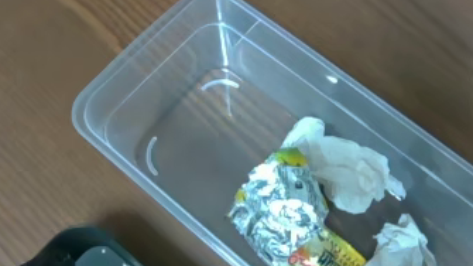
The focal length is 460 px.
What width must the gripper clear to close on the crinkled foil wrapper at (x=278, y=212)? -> approximately 67 mm
